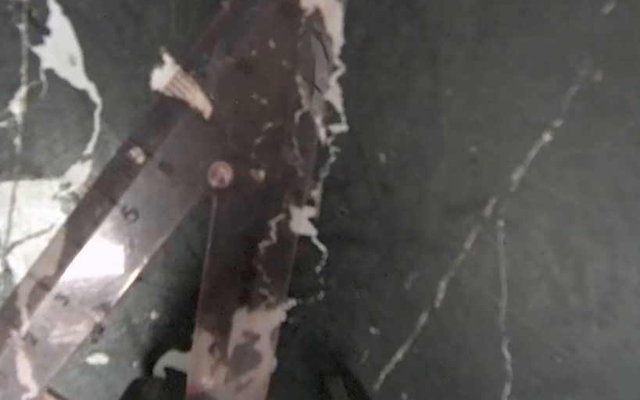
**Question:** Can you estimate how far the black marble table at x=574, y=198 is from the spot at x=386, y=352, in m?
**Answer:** 0.041 m

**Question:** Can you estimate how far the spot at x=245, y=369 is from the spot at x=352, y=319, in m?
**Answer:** 0.022 m

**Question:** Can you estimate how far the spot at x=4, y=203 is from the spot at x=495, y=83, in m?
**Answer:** 0.082 m

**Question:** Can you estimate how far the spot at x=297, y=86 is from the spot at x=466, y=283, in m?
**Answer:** 0.045 m

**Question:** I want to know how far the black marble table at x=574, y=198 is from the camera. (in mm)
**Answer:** 94 mm

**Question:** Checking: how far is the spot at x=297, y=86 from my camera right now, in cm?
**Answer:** 8.1 cm

